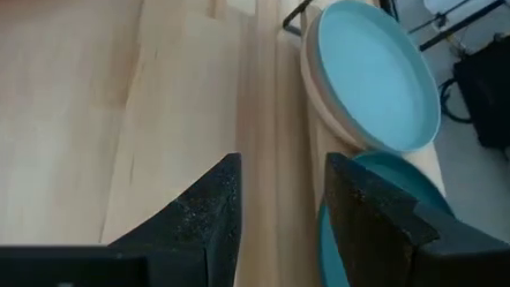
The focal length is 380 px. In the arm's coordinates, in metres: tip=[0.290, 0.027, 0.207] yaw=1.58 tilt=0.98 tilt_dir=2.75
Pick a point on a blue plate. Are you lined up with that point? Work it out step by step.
Blue plate: pixel (399, 173)
Going straight down, the gripper lands at: (113, 256)
Offset right in the image ≈ 0.298 m
Offset up in the image ≈ 0.107 m
Image right, in the arm's axes = (cos(yaw), sin(yaw)) = (cos(1.58), sin(1.58)) = (-0.009, 1.000)
Image up, in the arm's axes = (-sin(yaw), cos(yaw)) = (-1.000, -0.009)
Move = offset right × image right + offset up × image up = 0.298 × (-0.009, 1.000) + 0.107 × (-1.000, -0.009) = (-0.110, 0.297) m
Goal = tip + move = (0.290, 0.027) + (-0.110, 0.297) = (0.180, 0.324) m
Length of the move = √((-0.110)² + 0.297²) = 0.317 m
Lined up (within 0.02 m)? 0.317 ≥ 0.02, so no
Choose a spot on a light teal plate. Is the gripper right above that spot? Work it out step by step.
Light teal plate: pixel (382, 87)
Going straight down, the gripper lands at: (113, 256)
Offset right in the image ≈ 0.274 m
Offset up in the image ≈ 0.208 m
Image right, in the arm's axes = (cos(yaw), sin(yaw)) = (cos(1.58), sin(1.58)) = (-0.009, 1.000)
Image up, in the arm's axes = (-sin(yaw), cos(yaw)) = (-1.000, -0.009)
Move = offset right × image right + offset up × image up = 0.274 × (-0.009, 1.000) + 0.208 × (-1.000, -0.009) = (-0.210, 0.272) m
Goal = tip + move = (0.290, 0.027) + (-0.210, 0.272) = (0.080, 0.299) m
Length of the move = √((-0.210)² + 0.272²) = 0.344 m
Lined up (within 0.02 m)? 0.344 ≥ 0.02, so no
